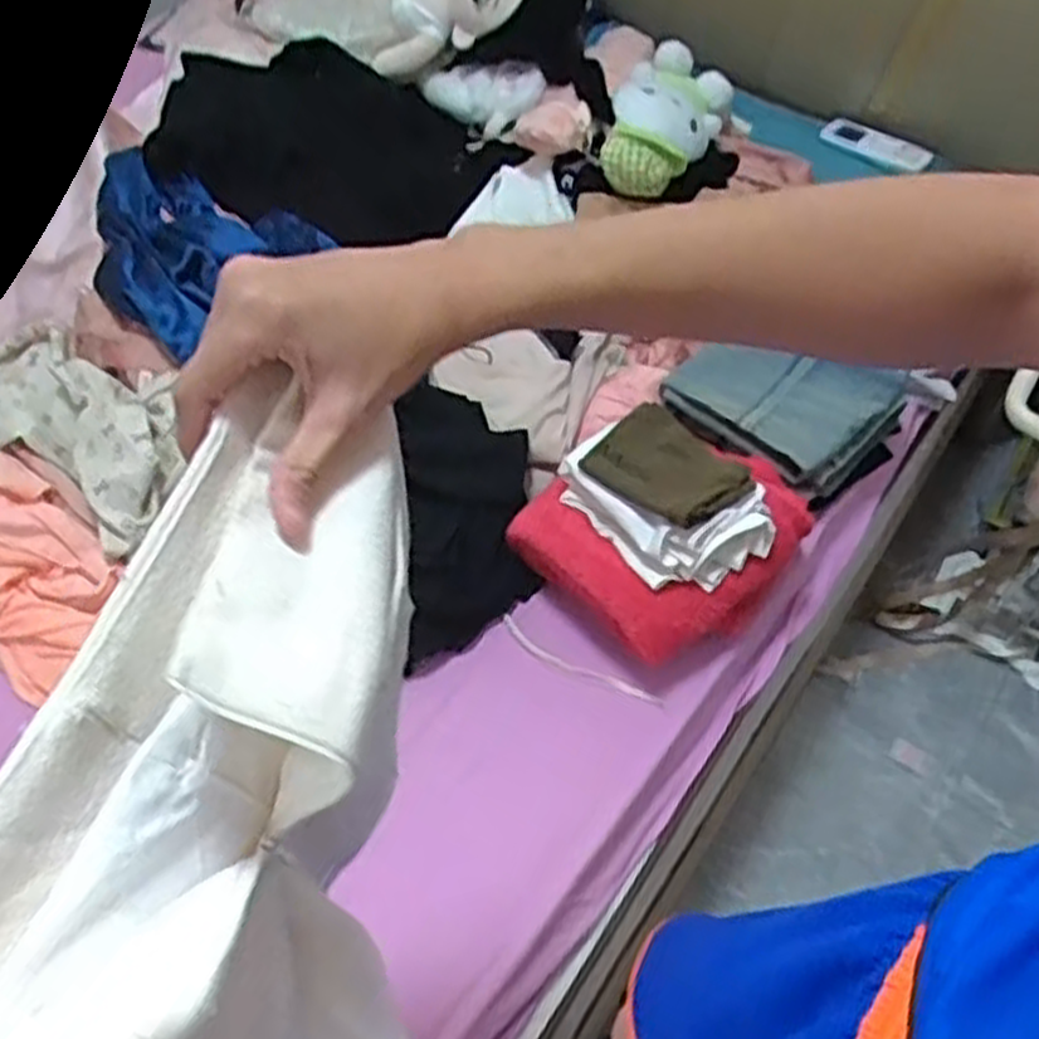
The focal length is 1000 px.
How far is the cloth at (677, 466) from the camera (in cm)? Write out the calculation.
Opposite edges: (610, 429), (723, 510)
Physical size ~ 13.8 cm
Size in pixels = sqrt((723 - 610)**2 + (510 - 429)**2) = 139 px
Depth = focal length * physical size / size in pixels = 1000 * 13.8 / 139 = 99.3 cm
